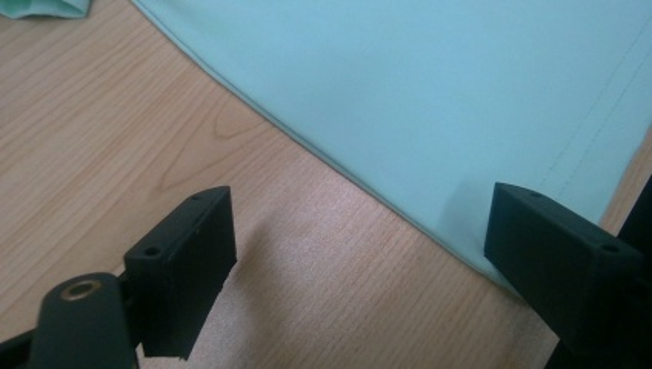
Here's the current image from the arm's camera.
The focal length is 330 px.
Q: Looking at this photo, would you say the point at 36,29 is nearer to the camera than the point at 405,265?
A: Nope
Q: Which one is farther, camera-wise: the point at 523,249 or the point at 154,126?
A: The point at 154,126
Q: Camera-to-point at 6,169 range?
A: 0.131 m
